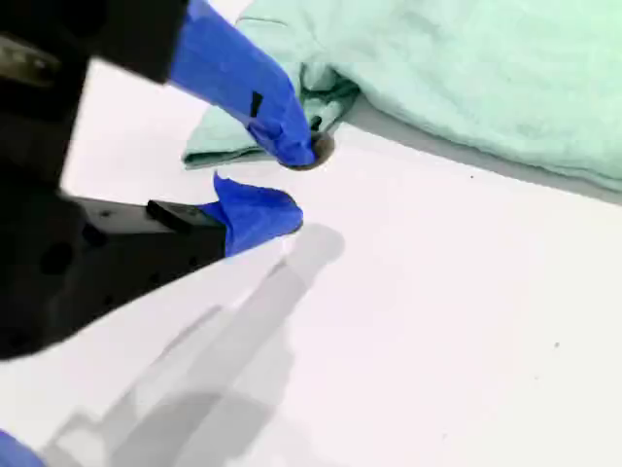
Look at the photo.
<question>Point to the tshirt, then give the depth in centimeters.</question>
<answer>(486, 79), 13.9 cm</answer>
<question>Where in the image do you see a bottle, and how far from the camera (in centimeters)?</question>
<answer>No bottle in this image.</answer>
